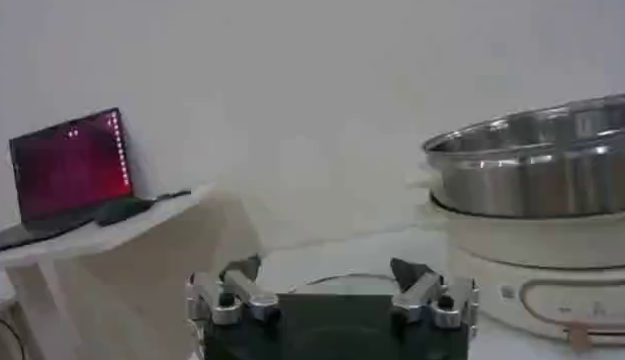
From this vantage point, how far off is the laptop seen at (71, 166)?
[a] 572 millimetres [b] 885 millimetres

[b] 885 millimetres

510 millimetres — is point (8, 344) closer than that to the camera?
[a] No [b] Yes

[a] No

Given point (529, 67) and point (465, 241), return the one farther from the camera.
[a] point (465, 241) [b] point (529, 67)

[b] point (529, 67)

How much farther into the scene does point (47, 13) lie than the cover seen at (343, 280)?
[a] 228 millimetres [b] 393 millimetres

[a] 228 millimetres

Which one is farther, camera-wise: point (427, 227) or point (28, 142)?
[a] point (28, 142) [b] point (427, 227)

[a] point (28, 142)

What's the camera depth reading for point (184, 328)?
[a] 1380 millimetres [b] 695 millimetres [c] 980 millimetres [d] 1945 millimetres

[c] 980 millimetres

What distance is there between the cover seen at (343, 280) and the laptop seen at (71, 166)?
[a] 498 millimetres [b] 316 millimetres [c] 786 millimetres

[c] 786 millimetres

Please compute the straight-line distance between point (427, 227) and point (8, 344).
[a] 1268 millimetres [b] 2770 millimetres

[a] 1268 millimetres

